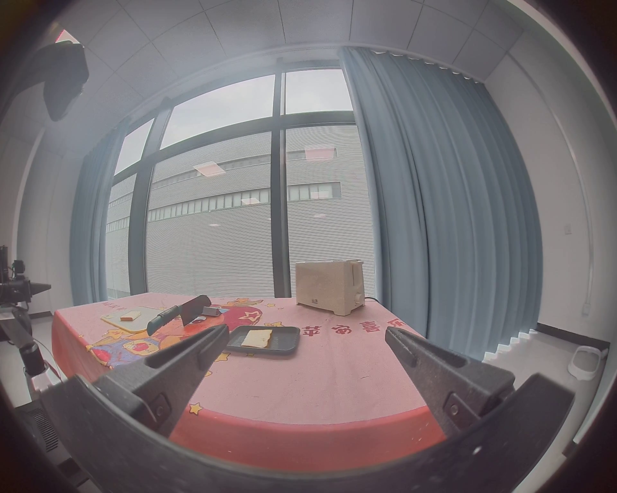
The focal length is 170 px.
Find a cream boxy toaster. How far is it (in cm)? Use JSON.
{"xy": [333, 286], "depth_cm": 49.2}
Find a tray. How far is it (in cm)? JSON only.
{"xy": [283, 339], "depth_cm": 33.3}
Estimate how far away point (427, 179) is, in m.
0.826
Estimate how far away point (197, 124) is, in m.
1.248
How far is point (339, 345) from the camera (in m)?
0.301
